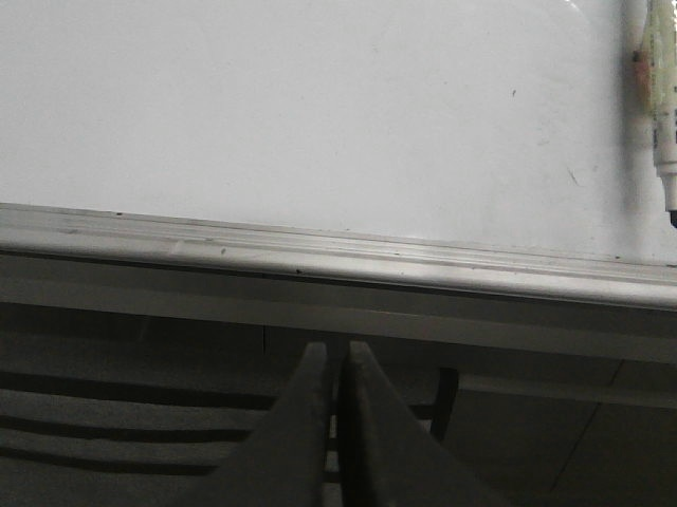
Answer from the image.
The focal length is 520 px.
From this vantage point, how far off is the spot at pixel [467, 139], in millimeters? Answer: About 227 mm
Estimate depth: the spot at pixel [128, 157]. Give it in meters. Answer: About 0.23 m
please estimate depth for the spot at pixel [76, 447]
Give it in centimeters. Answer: About 36 cm
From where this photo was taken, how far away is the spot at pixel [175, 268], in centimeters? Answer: About 22 cm
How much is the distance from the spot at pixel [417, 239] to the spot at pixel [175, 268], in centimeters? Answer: About 11 cm
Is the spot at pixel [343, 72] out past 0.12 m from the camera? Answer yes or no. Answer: Yes
